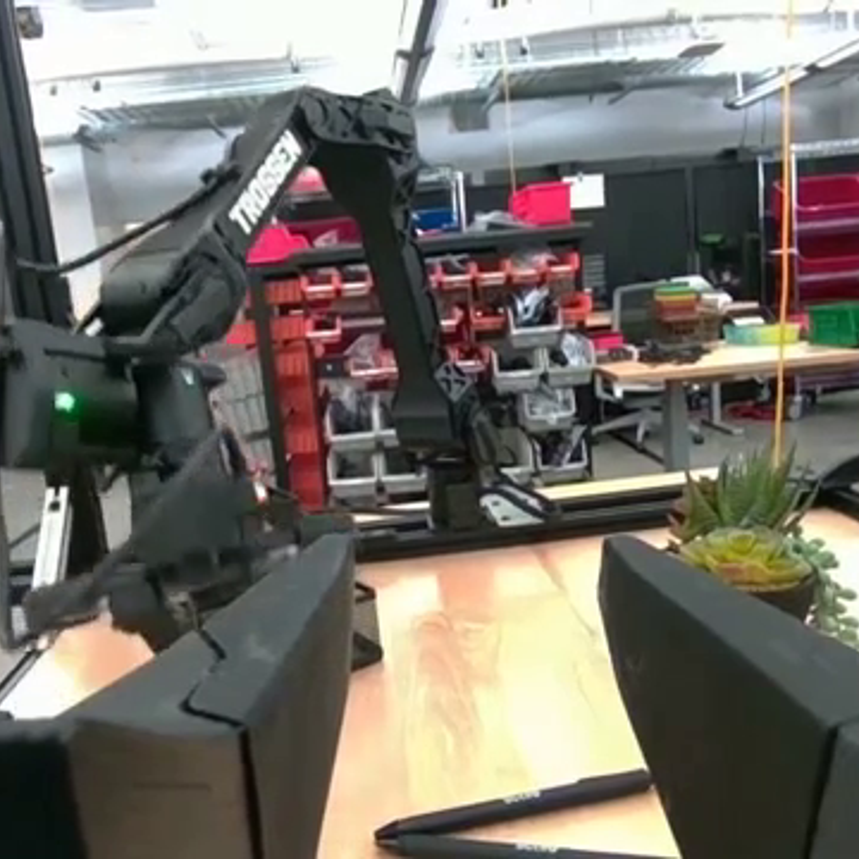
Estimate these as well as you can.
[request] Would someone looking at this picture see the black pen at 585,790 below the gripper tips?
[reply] Yes.
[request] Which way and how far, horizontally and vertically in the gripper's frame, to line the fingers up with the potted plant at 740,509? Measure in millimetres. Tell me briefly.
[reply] It's 210 mm to the right and 168 mm down.
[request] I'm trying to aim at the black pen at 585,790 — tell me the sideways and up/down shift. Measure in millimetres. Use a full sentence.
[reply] Before approaching the black pen at 585,790, the arm must first move 78 mm to the right and 240 mm down.
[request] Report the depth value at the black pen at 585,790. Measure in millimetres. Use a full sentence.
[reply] The black pen at 585,790 has a depth from the camera of 376 mm.
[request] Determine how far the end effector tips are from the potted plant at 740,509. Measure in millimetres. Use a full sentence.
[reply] The gap between the jaw tips and the potted plant at 740,509 is about 449 mm.
